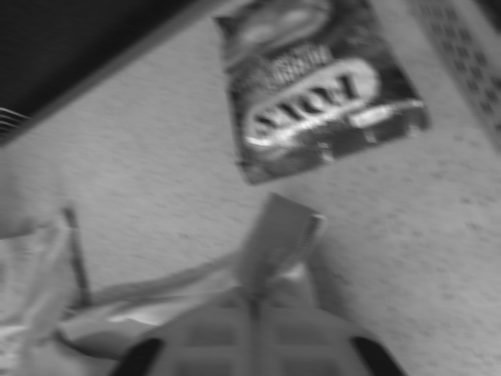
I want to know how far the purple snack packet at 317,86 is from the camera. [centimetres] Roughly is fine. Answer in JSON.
{"value_cm": 21}
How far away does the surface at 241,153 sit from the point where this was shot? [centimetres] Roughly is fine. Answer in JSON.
{"value_cm": 24}
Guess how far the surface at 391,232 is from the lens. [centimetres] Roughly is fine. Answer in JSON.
{"value_cm": 20}
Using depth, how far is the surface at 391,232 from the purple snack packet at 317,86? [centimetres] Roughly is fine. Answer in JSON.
{"value_cm": 11}
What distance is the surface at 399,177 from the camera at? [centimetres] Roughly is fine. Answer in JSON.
{"value_cm": 20}
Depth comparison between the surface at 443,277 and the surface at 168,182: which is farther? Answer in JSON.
{"value": "surface at 168,182"}
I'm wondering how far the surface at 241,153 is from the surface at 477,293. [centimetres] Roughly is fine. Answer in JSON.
{"value_cm": 18}
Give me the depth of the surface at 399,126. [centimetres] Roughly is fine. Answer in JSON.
{"value_cm": 20}
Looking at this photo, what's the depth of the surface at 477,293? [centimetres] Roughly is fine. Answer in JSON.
{"value_cm": 18}
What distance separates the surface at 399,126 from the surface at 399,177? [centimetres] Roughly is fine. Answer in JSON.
{"value_cm": 3}
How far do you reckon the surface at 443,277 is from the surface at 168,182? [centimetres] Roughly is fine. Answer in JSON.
{"value_cm": 24}
